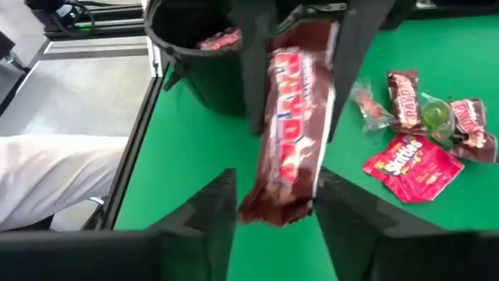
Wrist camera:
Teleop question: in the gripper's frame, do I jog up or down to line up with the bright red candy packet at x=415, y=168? Down
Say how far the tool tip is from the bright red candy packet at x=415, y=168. 235 mm
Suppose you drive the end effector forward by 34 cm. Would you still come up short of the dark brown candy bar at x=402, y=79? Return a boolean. False
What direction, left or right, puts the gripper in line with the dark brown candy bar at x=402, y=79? Right
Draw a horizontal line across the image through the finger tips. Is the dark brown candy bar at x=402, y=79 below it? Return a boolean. False
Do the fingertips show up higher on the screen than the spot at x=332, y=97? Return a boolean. False
